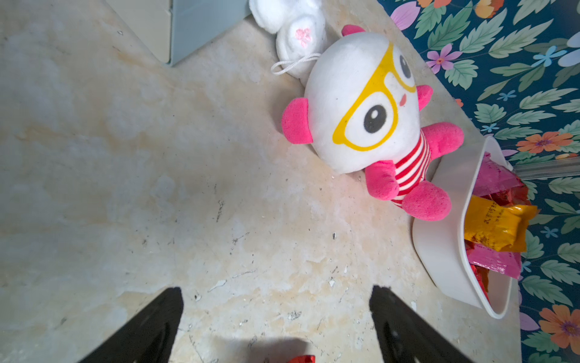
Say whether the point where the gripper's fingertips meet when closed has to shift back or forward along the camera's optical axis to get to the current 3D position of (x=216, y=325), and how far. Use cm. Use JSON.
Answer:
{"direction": "forward", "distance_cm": 6.2}

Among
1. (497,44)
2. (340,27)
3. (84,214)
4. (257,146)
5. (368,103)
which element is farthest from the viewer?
(497,44)

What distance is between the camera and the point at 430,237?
0.887 feet

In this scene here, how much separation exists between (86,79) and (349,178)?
0.826 ft

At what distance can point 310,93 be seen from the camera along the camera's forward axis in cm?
18.2

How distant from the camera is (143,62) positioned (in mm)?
154

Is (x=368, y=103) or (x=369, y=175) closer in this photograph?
(x=368, y=103)

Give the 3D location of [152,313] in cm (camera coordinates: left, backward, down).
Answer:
(4.6, -7.3, 4.4)

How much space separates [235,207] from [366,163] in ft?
0.420

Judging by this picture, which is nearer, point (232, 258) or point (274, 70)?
point (232, 258)

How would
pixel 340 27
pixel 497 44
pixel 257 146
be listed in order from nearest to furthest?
pixel 257 146
pixel 340 27
pixel 497 44

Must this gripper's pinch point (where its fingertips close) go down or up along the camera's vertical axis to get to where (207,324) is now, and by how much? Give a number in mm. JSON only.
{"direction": "down", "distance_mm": 51}

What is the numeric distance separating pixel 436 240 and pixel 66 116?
384 mm

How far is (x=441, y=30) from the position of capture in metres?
0.372

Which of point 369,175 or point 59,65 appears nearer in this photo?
point 59,65

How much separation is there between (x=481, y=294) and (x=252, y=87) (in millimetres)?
356

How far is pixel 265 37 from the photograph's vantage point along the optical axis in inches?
8.39

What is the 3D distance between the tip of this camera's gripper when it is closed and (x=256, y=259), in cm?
8.8

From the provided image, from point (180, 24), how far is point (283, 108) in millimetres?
110

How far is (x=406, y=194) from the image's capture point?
226 millimetres

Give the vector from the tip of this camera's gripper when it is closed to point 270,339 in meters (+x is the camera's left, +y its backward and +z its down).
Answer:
(0.010, -0.082, 0.078)

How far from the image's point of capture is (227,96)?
0.604 ft

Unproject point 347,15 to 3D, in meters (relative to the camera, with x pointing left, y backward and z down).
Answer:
(-0.094, -0.286, -0.221)

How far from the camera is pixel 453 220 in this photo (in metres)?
0.245

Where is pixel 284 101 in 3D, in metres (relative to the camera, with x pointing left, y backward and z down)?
(-0.003, -0.215, -0.081)

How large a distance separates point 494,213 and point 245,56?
0.329 meters

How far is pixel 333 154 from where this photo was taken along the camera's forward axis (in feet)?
0.610
